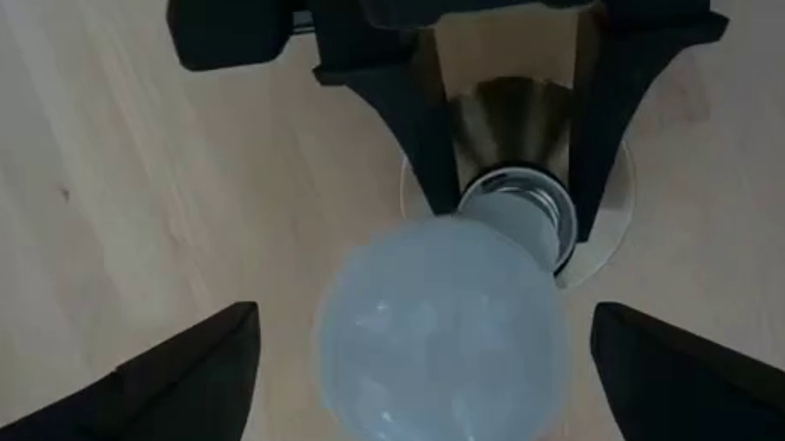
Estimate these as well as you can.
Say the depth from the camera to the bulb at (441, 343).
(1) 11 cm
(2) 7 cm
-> (1) 11 cm
